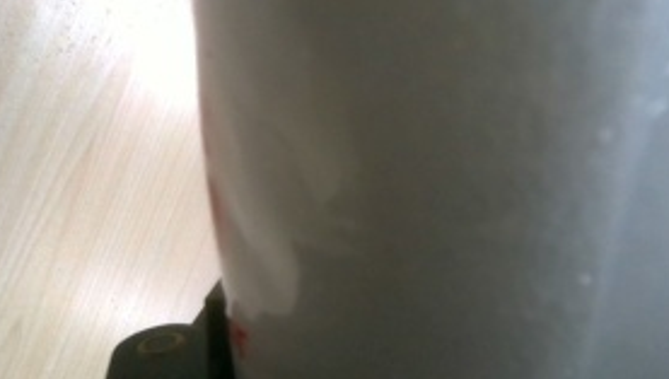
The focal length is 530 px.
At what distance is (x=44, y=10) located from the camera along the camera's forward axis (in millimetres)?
217

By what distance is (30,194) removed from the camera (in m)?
0.26

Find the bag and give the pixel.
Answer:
(472, 220)

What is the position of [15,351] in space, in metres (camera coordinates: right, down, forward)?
(-0.169, 0.088, 0.302)

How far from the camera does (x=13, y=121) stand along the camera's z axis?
22.7 centimetres

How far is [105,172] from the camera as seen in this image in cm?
30.9

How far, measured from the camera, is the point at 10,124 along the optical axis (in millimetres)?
227

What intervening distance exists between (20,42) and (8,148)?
0.04 metres

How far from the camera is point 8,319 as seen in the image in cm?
28.3

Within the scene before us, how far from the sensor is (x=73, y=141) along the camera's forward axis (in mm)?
271

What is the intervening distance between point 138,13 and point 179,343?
0.775 feet

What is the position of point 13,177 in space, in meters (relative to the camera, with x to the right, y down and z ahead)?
(-0.135, -0.005, 0.241)

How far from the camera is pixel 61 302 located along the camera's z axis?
328mm
